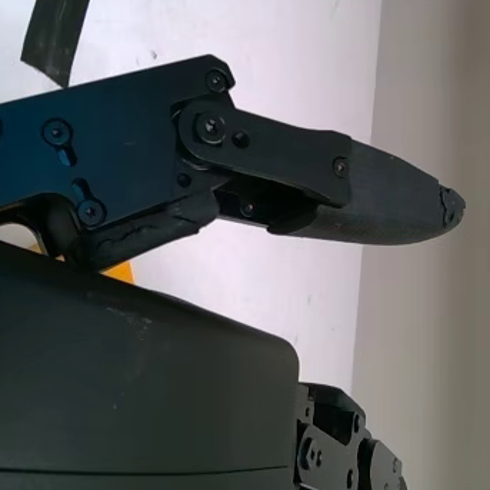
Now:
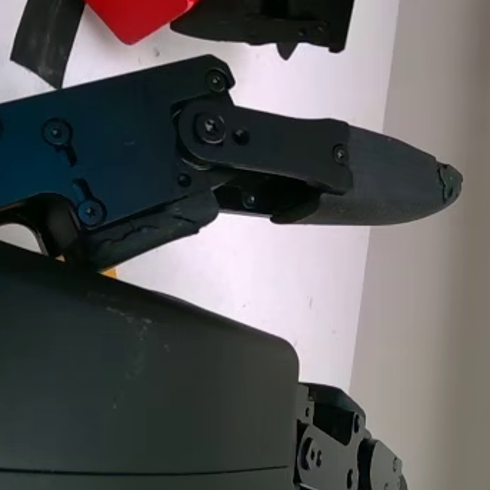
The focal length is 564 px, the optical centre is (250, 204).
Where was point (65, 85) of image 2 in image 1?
[70, 84]
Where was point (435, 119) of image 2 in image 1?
[421, 119]
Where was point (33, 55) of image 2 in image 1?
[41, 55]
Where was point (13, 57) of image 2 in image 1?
[23, 58]
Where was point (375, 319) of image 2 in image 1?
[371, 316]
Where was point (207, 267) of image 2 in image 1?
[208, 262]
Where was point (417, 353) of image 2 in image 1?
[414, 347]
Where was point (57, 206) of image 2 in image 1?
on the gripper
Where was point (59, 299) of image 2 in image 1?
on the gripper
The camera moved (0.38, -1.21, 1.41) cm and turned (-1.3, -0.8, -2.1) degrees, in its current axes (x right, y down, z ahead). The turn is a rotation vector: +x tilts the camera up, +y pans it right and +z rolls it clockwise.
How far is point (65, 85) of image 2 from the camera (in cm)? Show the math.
Same point in image 1: (70, 84)
Lens distortion: small
Corrected for the turn = (70, 84) rotated by (1.3, 0.8, 2.1) degrees = (82, 65)
Shift in y = 65 − 85 = -20 px
Pixels from centre = 65 − 204 = -139 px
Depth = (focal length × move down − pixels from centre × move ahead) ÷ shift = (564 × (-1.21) − (-139) × 1.41) ÷ (-20) = (-682.44 − (-195.99)) ÷ (-20) = -486.45 ÷ (-20) = 24.3 cm
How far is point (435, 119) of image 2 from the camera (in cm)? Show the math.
Same point in image 1: (421, 119)
Lens distortion: small
Corrected for the turn = (421, 119) rotated by (1.3, 0.8, 2.1) degrees = (434, 112)
Shift in y = 112 − 119 = -7 px, too small to triangulate
Estimated depth ≈ 74.4 cm
